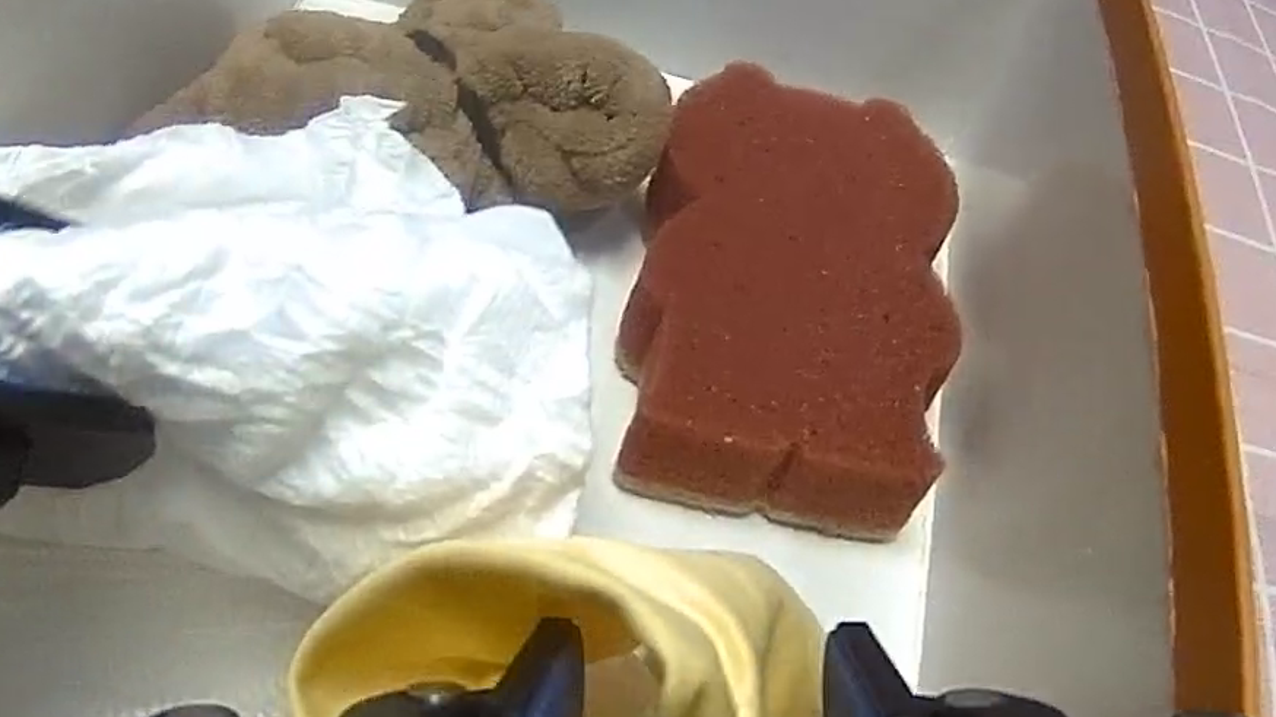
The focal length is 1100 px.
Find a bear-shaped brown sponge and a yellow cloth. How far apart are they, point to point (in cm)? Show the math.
Bear-shaped brown sponge: at (799, 308), depth ≈ 24.1 cm
Yellow cloth: at (697, 614), depth ≈ 13.6 cm
Gap across the image ≈ 5.0 cm
Depth gap = 24.1 - 13.6 = 10.5 cm
Distance = √(gap across the image² + depth gap²) = √(5.0² + 10.5²) = 11.6 cm
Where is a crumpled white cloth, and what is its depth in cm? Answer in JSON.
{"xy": [317, 308], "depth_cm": 13.8}
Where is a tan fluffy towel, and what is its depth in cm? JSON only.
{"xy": [491, 86], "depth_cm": 23.9}
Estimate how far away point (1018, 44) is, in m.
0.275
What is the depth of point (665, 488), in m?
0.229
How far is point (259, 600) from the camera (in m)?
0.206
